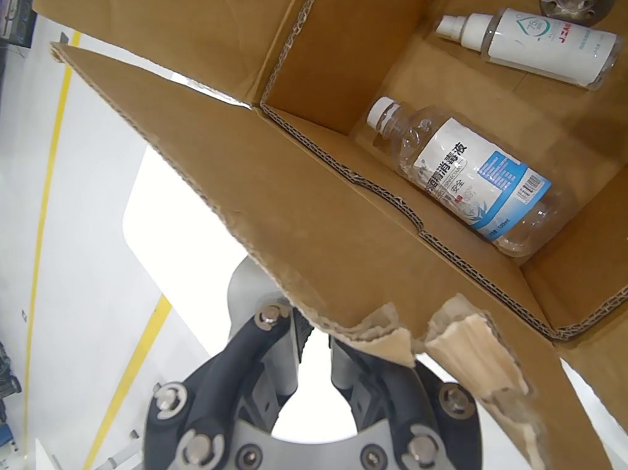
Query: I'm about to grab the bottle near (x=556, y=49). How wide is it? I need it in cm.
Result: ~3.9 centimeters
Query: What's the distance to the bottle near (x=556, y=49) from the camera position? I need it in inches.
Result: ~8.1 inches
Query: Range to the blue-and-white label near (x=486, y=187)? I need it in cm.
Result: ~21.9 centimeters
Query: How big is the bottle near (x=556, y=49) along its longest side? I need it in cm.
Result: ~13.6 centimeters
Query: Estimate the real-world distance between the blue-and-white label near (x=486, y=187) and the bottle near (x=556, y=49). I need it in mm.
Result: ~117 millimeters
